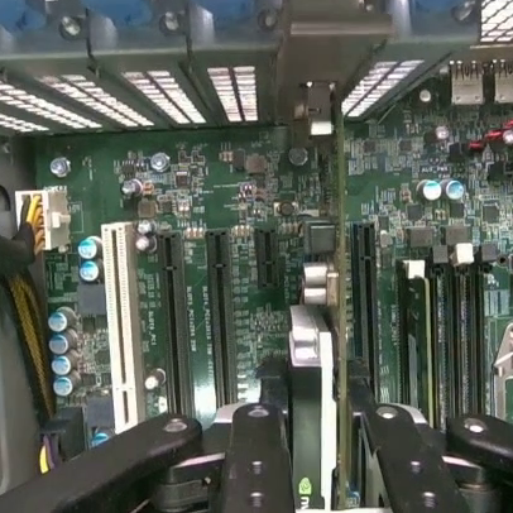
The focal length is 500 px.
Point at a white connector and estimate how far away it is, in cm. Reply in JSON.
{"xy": [118, 234], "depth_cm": 19.8}
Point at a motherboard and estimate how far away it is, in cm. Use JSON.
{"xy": [508, 286], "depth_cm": 22.0}
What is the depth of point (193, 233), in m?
0.213
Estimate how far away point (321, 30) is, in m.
0.098
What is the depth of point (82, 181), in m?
0.210
